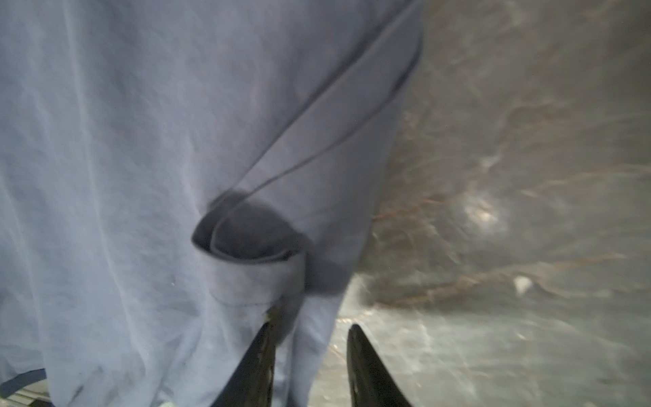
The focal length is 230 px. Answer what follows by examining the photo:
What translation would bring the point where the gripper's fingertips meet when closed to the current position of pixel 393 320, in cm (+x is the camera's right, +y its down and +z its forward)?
(3.8, 0.0, 1.0)

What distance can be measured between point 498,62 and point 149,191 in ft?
0.438

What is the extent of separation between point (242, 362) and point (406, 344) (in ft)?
0.261

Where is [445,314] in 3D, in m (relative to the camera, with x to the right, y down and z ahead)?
(0.056, 0.044, 0.095)

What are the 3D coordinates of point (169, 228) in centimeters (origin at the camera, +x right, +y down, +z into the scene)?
(-6.8, 1.1, 10.7)

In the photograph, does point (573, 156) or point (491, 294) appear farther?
point (491, 294)

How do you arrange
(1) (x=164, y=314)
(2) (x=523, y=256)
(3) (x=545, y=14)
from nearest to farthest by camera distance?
(3) (x=545, y=14), (2) (x=523, y=256), (1) (x=164, y=314)

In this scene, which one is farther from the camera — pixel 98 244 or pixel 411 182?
pixel 98 244

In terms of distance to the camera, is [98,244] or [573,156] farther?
[98,244]

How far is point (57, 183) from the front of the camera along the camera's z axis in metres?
0.123

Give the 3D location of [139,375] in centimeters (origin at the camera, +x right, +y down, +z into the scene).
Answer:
(-12.0, 11.2, 15.8)

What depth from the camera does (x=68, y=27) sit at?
0.268 ft

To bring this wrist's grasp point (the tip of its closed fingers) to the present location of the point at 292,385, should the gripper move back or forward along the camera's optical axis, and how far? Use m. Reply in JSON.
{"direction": "forward", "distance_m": 0.040}

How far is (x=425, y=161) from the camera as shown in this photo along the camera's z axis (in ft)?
0.252

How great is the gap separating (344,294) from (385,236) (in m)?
0.035

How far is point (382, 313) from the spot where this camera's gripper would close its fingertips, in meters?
0.035

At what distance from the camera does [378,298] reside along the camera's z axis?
10.2cm

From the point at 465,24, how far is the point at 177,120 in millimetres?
97

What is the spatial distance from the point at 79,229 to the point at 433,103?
19.0 centimetres

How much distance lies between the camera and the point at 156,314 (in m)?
0.126

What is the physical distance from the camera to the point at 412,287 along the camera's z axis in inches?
3.75

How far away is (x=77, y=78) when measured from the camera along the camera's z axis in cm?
8.8

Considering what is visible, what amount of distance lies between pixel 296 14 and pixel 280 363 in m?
0.095

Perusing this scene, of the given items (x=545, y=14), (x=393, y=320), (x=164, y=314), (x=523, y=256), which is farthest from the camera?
(x=164, y=314)

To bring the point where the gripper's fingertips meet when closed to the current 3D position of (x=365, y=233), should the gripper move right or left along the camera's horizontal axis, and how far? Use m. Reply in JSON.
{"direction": "right", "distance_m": 0.022}

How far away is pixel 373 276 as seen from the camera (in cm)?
9.9

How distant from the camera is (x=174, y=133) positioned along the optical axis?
88 mm
